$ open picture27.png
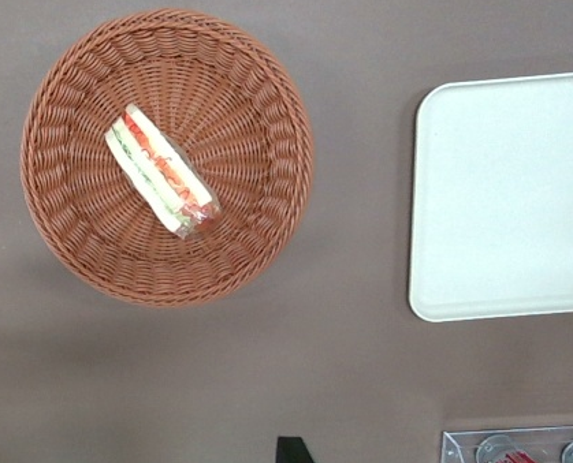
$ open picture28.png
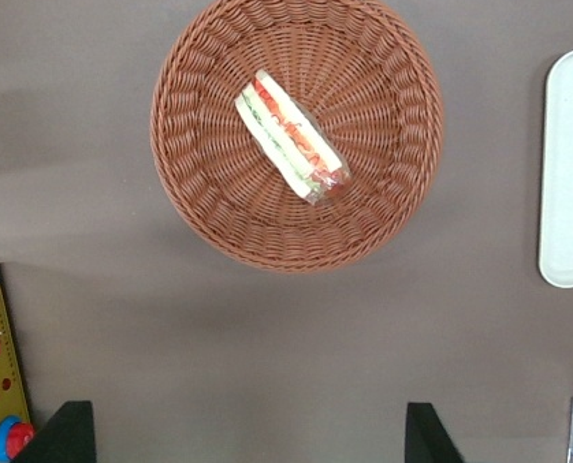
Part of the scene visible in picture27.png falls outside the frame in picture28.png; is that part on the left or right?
right
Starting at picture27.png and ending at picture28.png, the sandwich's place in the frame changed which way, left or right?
right
